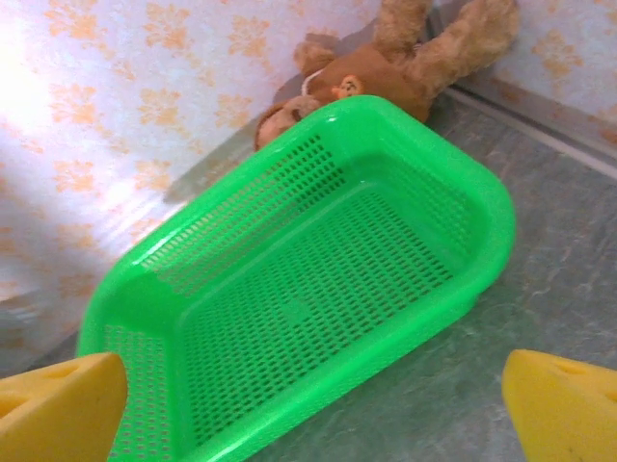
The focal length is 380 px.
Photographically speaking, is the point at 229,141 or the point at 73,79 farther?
the point at 229,141

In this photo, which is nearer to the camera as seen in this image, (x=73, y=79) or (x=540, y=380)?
(x=540, y=380)

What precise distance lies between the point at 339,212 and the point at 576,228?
0.221 m

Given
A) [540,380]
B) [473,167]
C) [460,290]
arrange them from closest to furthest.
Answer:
1. [540,380]
2. [460,290]
3. [473,167]

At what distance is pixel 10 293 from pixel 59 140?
25.6 cm

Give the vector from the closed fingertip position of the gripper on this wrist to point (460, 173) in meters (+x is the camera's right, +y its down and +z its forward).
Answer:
(0.101, -0.072, 0.164)

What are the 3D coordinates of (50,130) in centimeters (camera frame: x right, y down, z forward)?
(-31.1, -11.6, 44.4)

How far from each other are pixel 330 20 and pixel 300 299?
14.10 inches

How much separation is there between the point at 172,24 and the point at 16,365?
0.579 meters

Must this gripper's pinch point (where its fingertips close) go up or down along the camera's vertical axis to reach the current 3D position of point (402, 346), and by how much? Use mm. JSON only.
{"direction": "down", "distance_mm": 50}

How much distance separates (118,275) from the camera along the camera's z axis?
409mm

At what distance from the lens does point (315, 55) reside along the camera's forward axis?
46.6 cm

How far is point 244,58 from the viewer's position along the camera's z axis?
0.475m

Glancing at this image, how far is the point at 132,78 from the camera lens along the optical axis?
443 mm

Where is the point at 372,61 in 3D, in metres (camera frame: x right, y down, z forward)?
(0.067, -0.185, 0.416)

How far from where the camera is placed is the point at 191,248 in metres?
0.423

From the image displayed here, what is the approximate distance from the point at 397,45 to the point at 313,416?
1.280ft

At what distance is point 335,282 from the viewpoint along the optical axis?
1.215 feet

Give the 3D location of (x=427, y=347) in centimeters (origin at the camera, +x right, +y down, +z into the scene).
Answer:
(9.1, 9.5, 29.6)

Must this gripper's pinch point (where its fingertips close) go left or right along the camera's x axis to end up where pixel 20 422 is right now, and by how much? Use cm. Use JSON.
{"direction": "left", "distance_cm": 4.9}

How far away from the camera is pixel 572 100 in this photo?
0.379 m

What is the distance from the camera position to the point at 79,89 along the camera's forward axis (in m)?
0.431

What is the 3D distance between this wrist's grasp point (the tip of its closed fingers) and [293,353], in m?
0.265

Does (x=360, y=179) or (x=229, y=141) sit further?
(x=229, y=141)

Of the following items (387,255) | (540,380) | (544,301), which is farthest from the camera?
(387,255)

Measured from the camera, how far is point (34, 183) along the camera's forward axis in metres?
0.471
